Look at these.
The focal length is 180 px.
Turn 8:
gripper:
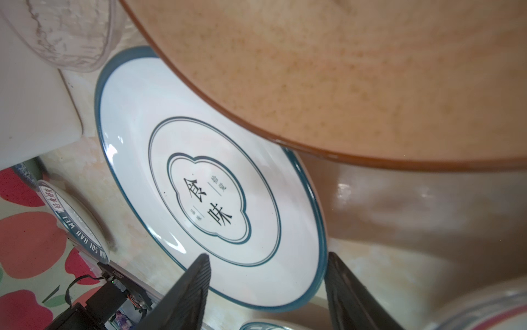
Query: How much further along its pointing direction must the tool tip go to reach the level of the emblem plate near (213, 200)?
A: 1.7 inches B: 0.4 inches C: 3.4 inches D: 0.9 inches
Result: A
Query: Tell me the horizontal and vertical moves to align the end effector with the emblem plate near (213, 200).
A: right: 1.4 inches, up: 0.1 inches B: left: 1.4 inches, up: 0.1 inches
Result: B
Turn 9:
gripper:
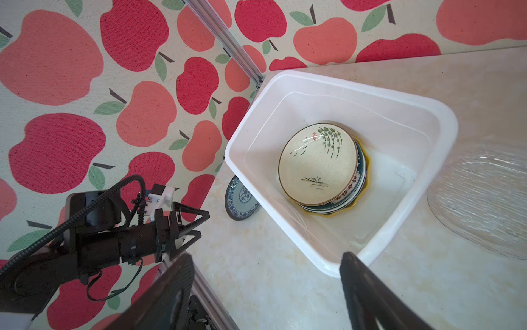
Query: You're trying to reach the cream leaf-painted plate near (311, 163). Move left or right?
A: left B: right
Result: B
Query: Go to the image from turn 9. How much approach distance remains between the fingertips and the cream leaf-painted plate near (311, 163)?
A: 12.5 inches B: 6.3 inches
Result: A
